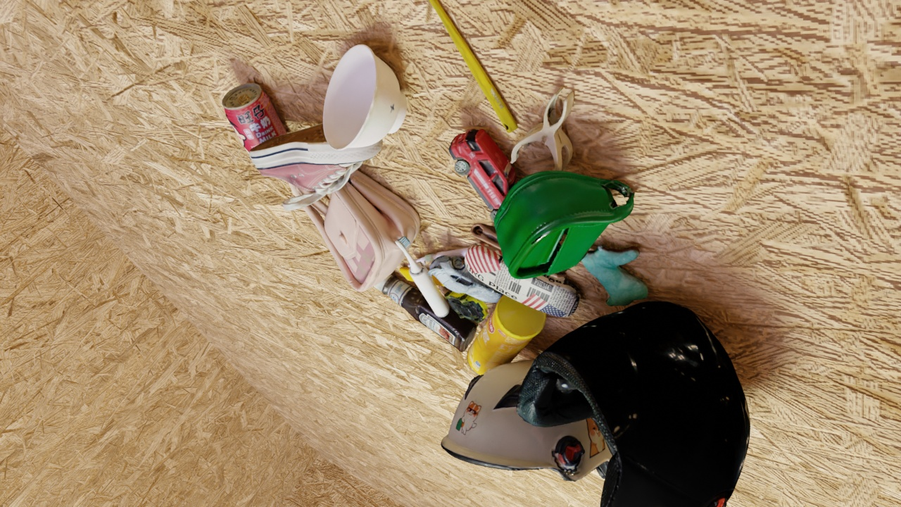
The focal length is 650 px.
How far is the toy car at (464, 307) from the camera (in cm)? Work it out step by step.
Edges: (444, 295), (488, 313)
Real size ≈ 7.3 cm
Apparent size = √((488 − 444)² + (313 − 295)²) = 48 px
Depth = focal length × real size ÷ apparent size = 650 × 7.3 ÷ 48 = 98.9 cm
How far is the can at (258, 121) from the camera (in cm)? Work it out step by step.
Edges: (237, 86), (266, 140)
Real size ≈ 9.0 cm
Apparent size = √((266 − 237)² + (140 − 86)²) = 61 px
Depth = focal length × real size ÷ apparent size = 650 × 9.0 ÷ 61 = 95.9 cm
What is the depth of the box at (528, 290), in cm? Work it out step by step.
Edges: (464, 258), (577, 306)
Real size ≈ 16.2 cm
Apparent size = √((577 − 464)² + (306 − 258)²) = 123 px
Depth = focal length × real size ÷ apparent size = 650 × 16.2 ÷ 123 = 85.6 cm
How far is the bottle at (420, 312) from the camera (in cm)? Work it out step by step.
Edges: (386, 280), (471, 340)
Real size ≈ 18.0 cm
Apparent size = √((471 − 386)² + (340 − 280)²) = 104 px
Depth = focal length × real size ÷ apparent size = 650 × 18.0 ÷ 104 = 112.5 cm
